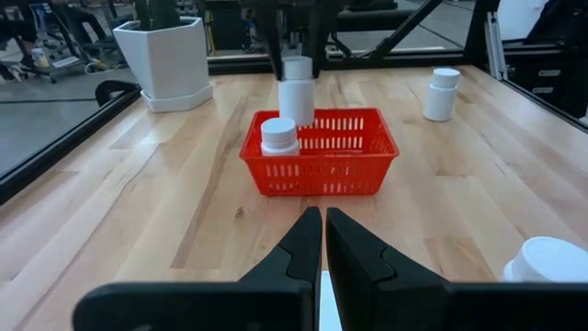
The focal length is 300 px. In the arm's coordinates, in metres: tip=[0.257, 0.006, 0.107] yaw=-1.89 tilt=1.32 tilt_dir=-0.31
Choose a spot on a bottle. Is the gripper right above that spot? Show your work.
Bottle: at (297, 84)
Where the gripper would land: below the image
Offset right in the image ≈ -0.012 m
Offset up in the image ≈ 0.225 m
Image right, in the arm's axes = (cos(yaw), sin(yaw)) = (cos(-1.89), sin(-1.89)) = (-0.314, -0.949)
Image up, in the arm's axes = (-sin(yaw), cos(yaw)) = (0.949, -0.314)
Move = offset right × image right + offset up × image up = -0.012 × (-0.314, -0.949) + 0.225 × (0.949, -0.314) = (0.217, -0.059) m
New position = tip + move = (0.257, 0.006) + (0.217, -0.059) = (0.474, -0.053) m
Distance to move = √(0.217² + (-0.059)²) = 0.225 m
Lined up (within 0.02 m)? 0.225 ≥ 0.02, so no
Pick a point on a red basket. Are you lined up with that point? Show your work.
Red basket: at (340, 166)
Where the gripper would land: below the image
Offset right in the image ≈ 0.027 m
Offset up in the image ≈ 0.166 m
Image right, in the arm's axes = (cos(yaw), sin(yaw)) = (cos(-1.89), sin(-1.89)) = (-0.314, -0.949)
Image up, in the arm's axes = (-sin(yaw), cos(yaw)) = (0.949, -0.314)
Move = offset right × image right + offset up × image up = 0.027 × (-0.314, -0.949) + 0.166 × (0.949, -0.314) = (0.149, -0.078) m
New position = tip + move = (0.257, 0.006) + (0.149, -0.078) = (0.406, -0.072) m
Distance to move = √(0.149² + (-0.078)²) = 0.168 m
Lined up (within 0.02 m)? 0.168 ≥ 0.02, so no
